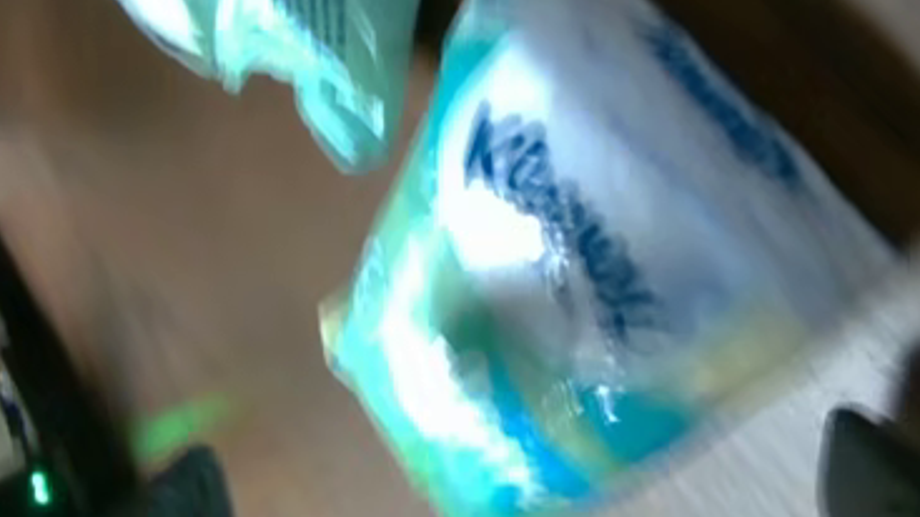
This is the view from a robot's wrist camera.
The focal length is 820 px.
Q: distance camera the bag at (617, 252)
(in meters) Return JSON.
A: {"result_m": 0.084}
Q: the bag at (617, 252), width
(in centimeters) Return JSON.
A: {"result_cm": 4.6}
